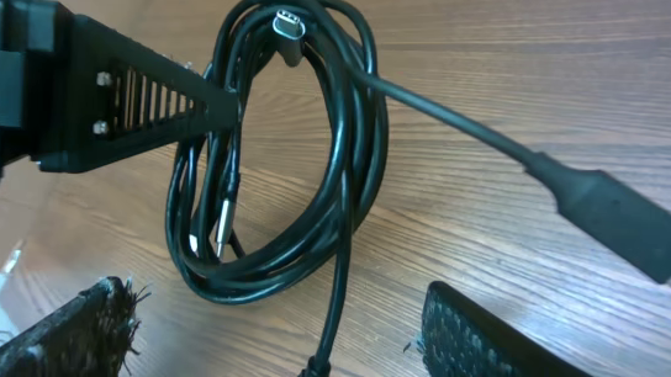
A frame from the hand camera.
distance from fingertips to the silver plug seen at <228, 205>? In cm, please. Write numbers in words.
eleven centimetres
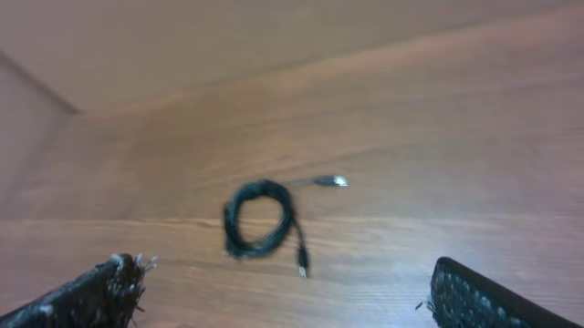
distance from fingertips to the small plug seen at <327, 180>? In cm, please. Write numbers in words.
thirty-eight centimetres
